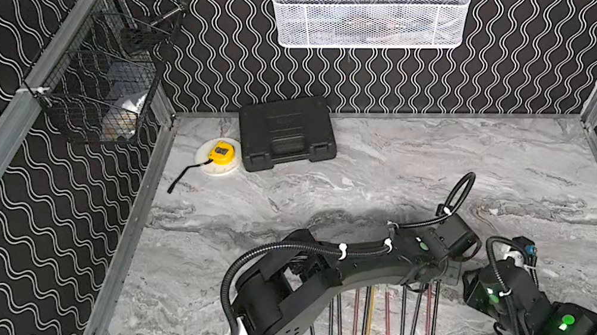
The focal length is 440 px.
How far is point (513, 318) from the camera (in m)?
0.636
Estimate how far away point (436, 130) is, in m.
1.200
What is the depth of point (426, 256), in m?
0.677
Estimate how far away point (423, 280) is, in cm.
70.4
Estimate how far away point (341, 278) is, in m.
0.535
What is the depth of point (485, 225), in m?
1.015
